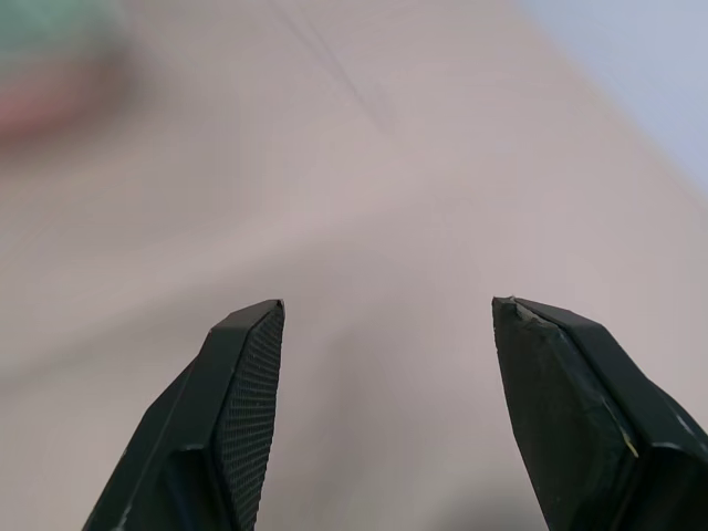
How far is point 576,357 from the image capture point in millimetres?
67

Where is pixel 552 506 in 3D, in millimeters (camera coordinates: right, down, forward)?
(33, 39, 69)

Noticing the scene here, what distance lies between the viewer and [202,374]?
0.066 metres

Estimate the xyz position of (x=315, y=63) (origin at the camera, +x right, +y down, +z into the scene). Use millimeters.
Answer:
(-26, -160, 345)

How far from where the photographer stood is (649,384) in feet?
0.202

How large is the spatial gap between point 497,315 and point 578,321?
0.025 metres

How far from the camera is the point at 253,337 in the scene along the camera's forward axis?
7.5 centimetres

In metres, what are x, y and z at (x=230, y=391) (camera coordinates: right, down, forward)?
(-0.017, 0.019, 0.064)

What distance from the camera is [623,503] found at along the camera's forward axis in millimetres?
58

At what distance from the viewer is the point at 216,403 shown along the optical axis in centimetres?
6.2

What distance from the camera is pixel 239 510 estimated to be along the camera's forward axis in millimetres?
64

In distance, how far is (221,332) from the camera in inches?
2.94

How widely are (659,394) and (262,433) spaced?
6.2 centimetres

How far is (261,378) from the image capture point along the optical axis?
3.13 inches
